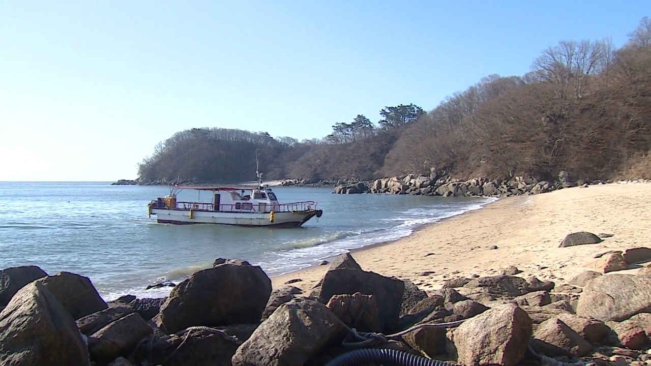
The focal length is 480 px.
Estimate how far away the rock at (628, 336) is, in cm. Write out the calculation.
Edge pixels: (609, 339), (650, 339)
Real size ≈ 36.9 cm
Size in pixels = 650 − 609 = 41 px
Distance = focal length × real size ÷ size in pixels = 480 × 36.9 ÷ 41 = 432.0 cm
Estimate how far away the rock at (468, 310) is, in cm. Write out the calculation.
Edge pixels: (453, 314), (488, 307)
Real size ≈ 36.5 cm
Size in pixels = √((488 − 453)² + (314 − 307)²) = 36 px
Distance = focal length × real size ÷ size in pixels = 480 × 36.5 ÷ 36 = 486.7 cm
